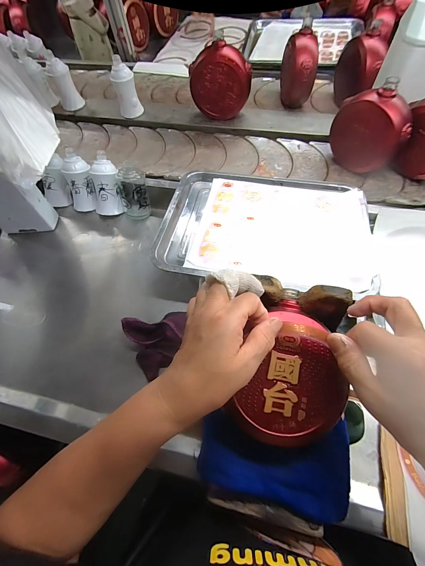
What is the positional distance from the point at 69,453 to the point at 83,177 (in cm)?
50.1

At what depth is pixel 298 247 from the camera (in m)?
0.435

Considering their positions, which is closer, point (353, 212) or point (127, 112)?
point (353, 212)

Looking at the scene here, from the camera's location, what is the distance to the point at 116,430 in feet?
0.715

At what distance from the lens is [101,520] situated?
0.235m

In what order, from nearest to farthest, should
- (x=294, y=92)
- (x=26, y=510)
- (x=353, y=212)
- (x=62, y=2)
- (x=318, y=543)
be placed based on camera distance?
(x=26, y=510) < (x=318, y=543) < (x=353, y=212) < (x=294, y=92) < (x=62, y=2)

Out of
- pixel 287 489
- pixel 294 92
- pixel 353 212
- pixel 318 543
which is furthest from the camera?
pixel 294 92

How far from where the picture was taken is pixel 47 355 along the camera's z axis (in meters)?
0.665

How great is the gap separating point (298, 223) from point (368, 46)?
0.469 meters

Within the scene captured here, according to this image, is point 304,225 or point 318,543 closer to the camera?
point 318,543

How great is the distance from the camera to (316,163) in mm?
574

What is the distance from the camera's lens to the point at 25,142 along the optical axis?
368mm

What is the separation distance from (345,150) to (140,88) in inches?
24.76

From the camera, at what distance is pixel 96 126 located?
696mm

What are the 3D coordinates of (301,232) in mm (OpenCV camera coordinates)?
(157, -89, 451)

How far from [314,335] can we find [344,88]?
0.710 m

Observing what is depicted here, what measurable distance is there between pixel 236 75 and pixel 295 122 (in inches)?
7.03

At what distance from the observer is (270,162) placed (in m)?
0.584

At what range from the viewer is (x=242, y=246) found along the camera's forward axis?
440mm

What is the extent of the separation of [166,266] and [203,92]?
0.461m

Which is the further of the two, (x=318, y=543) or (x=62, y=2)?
(x=62, y=2)

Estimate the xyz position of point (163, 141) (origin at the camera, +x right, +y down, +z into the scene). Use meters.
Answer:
(-0.125, -0.359, 0.648)

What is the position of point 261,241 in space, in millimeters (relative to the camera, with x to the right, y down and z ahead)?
(85, -73, 445)
